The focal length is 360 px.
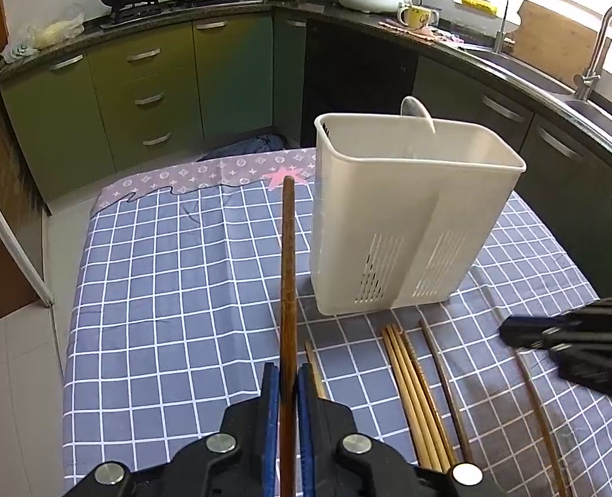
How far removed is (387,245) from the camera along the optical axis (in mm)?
244

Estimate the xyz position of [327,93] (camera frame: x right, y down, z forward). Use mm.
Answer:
(95, -654, 1389)

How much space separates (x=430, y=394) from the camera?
0.251m

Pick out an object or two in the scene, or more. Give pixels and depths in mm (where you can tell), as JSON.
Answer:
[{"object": "dark chopstick", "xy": [288, 314]}, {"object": "white holder", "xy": [410, 216], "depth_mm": 226}]

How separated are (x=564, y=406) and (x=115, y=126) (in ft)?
5.729

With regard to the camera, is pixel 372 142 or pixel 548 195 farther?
pixel 548 195

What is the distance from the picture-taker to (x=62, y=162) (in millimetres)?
1326

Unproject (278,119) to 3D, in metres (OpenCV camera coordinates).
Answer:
(-0.138, -0.699, 1.827)

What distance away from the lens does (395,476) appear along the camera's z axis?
2.49 inches

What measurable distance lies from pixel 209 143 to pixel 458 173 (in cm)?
174.3

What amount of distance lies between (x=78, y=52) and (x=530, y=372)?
1663 mm

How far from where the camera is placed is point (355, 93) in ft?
4.102

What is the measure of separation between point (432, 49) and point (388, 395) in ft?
3.213

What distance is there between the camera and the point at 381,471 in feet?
0.213

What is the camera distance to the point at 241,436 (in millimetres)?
78

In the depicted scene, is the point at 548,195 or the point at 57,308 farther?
the point at 57,308

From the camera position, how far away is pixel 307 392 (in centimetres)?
9.8

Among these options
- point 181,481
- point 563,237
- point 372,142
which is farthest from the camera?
point 563,237
